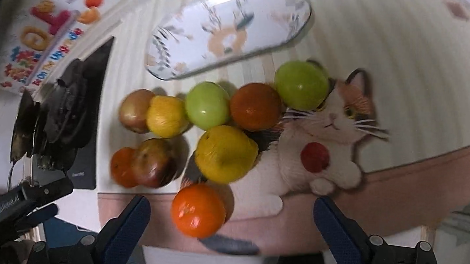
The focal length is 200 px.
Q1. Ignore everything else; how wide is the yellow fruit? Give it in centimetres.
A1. 6.0 cm

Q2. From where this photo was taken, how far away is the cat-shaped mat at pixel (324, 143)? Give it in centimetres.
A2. 21.1 cm

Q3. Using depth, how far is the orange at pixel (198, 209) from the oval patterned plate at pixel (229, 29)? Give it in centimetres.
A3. 25.8 cm

